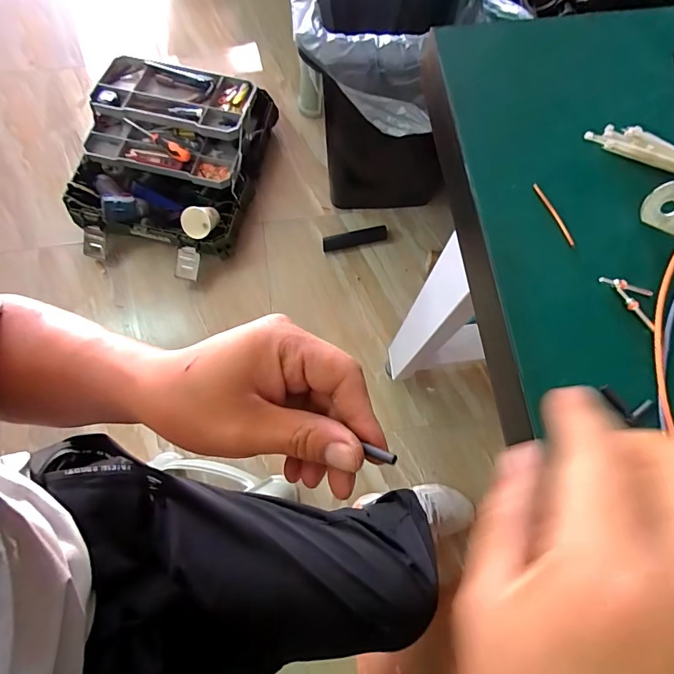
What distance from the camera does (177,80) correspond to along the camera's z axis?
3.485 feet

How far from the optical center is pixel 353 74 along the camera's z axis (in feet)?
2.231

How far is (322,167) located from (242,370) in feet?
3.953

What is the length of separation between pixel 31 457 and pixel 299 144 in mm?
1102

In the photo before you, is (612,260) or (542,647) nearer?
(542,647)

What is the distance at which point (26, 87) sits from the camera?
1.274 m

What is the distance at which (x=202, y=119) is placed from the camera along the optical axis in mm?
1031

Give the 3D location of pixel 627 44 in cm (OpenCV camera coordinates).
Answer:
(19.0, -19.1, 27.6)

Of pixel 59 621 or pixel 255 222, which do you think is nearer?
pixel 59 621

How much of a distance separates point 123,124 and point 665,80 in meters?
1.150

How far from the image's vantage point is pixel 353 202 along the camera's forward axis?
3.927 ft

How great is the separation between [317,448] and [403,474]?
0.883 meters

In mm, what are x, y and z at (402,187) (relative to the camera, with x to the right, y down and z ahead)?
(175, -399, 1131)

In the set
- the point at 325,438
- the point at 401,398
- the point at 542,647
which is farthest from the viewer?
the point at 401,398

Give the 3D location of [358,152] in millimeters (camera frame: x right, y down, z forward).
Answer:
(54, -459, 1049)

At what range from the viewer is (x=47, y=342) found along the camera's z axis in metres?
0.266

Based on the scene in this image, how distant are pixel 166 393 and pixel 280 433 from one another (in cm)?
5.9

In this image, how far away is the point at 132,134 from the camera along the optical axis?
1.081 metres

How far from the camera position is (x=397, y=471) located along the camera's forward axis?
1024 millimetres

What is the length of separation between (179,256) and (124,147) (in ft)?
0.958

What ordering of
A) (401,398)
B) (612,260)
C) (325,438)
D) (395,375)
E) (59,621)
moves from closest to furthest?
(325,438)
(612,260)
(59,621)
(395,375)
(401,398)

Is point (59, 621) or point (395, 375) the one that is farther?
point (395, 375)

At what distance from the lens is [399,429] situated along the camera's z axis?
104.3cm
